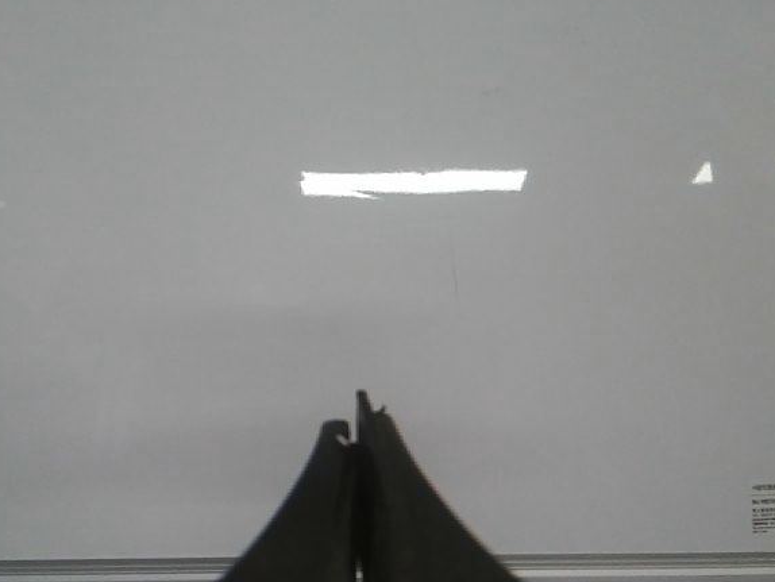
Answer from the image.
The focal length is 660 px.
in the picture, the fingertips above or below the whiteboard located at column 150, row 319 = below
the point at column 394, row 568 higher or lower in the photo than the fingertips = lower
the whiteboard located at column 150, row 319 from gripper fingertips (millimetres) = 260
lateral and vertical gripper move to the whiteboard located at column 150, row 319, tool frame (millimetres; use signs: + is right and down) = (-109, 69)
